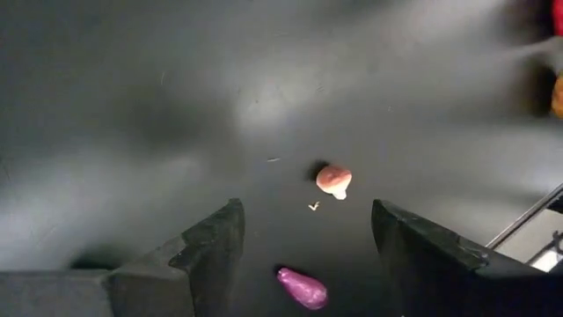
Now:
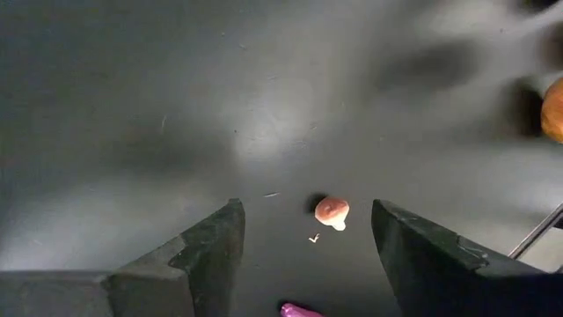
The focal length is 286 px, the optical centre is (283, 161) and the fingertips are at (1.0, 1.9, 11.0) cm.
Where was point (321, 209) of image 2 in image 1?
[323, 176]
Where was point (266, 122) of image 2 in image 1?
[270, 84]
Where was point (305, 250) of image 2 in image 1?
[304, 218]
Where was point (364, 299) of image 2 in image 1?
[357, 267]
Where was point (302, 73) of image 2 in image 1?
[309, 34]
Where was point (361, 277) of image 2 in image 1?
[356, 246]
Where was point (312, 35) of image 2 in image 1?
out of view
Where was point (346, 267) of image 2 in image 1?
[343, 235]
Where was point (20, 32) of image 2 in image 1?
out of view
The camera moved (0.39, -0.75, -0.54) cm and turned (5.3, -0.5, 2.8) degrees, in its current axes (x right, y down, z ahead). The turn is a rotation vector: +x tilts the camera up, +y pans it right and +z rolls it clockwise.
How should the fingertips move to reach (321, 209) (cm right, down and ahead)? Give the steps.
Same point in image 1: (323, 176)
Lens distortion: small
Corrected for the turn = (323, 176) rotated by (-5.3, 0.5, -2.8) degrees = (327, 201)
Parallax in y = 201 - 209 = -8 px, too small to triangulate
Estimated depth ≈ 25.4 cm
Right of the camera = (x - centre x) × depth / focal length = (321 - 283) × 25.4 / 286 = 3.4 cm
Down from the camera = (y - centre y) × depth / focal length = (209 - 161) × 25.4 / 286 = 4.3 cm
Offset = (right, down, depth) - fingertips = (3.4, 4.3, 25.4) - (1.0, 1.9, 11.0) = (2.4, 2.4, 14.4) cm
Between the fingers? no
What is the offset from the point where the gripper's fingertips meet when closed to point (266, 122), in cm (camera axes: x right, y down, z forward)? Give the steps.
Same point in image 1: (270, 84)
Lens distortion: small
Corrected for the turn = (270, 84) rotated by (-5.3, 0.5, -2.8) degrees = (270, 112)
Parallax in y = 112 - 122 = -10 px
Pixels from centre = 112 - 161 = -49 px
Depth = (focal length × move down - pixels from centre × move ahead) / parallax = (286 × (-0.75) - (-49) × (-0.54)) / (-10) = (-214.5 - 26.46) / (-10) = -240.96 / (-10) = 24.1 cm
Right of the camera = (x - centre x) × depth / focal length = (266 - 283) × 24.1 / 286 = -1.4 cm
Down from the camera = (y - centre y) × depth / focal length = (122 - 161) × 24.1 / 286 = -3.3 cm
Offset = (right, down, depth) - fingertips = (-1.4, -3.3, 24.1) - (1.0, 1.9, 11.0) = (-2.4, -5.2, 13.1) cm
Between the fingers? no
